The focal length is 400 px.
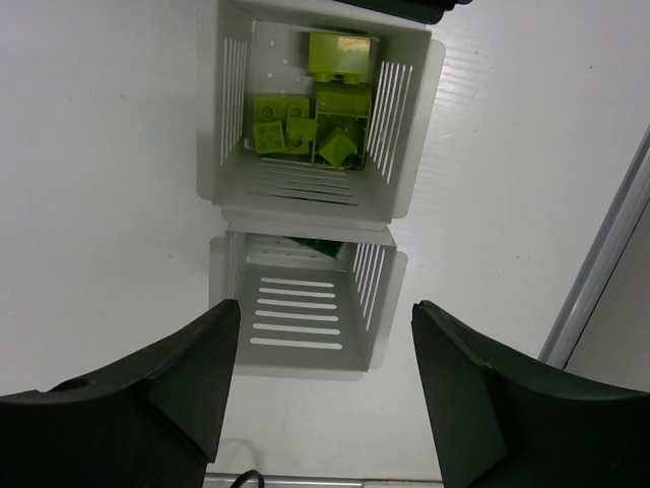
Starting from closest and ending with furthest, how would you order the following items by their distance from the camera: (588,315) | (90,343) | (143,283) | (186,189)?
1. (186,189)
2. (143,283)
3. (90,343)
4. (588,315)

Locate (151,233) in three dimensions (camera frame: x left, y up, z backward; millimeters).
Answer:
(125, 11, -276)

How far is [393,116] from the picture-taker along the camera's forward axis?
0.183 meters

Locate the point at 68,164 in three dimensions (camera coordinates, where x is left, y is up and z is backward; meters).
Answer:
(0.168, 0.054, -0.251)

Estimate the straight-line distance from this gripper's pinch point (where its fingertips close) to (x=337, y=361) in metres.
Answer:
0.073

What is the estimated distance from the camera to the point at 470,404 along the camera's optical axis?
0.090 meters

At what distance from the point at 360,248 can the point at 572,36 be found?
18.2 centimetres

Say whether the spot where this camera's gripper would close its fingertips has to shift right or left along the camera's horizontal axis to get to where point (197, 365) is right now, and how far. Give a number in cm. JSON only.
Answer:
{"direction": "left", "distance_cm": 3.2}

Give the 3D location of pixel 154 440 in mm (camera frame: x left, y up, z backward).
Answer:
(35, -37, -77)

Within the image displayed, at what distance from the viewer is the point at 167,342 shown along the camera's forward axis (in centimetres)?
10.2

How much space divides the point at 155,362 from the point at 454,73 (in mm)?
234

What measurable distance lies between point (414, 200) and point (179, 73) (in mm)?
169

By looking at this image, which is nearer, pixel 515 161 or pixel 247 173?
pixel 247 173

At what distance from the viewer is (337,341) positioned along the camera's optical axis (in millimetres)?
227

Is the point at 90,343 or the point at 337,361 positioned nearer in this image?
the point at 337,361

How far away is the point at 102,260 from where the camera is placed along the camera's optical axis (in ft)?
0.926

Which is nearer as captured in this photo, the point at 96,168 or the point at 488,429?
the point at 488,429

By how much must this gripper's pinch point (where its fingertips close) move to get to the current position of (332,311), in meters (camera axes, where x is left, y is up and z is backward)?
(-0.003, -0.018, -0.104)

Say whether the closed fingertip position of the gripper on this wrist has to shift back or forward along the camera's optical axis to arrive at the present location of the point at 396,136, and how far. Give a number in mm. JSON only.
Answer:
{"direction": "forward", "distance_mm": 26}

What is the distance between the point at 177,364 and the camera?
0.290ft

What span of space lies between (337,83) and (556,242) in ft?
0.665

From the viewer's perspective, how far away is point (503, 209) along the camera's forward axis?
0.286 meters

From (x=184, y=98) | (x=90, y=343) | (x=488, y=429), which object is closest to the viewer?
(x=488, y=429)

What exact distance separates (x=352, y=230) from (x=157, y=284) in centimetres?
18.8

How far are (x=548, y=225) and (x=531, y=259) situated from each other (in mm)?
29

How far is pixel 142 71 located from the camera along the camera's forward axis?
231 millimetres

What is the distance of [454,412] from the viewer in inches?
3.97
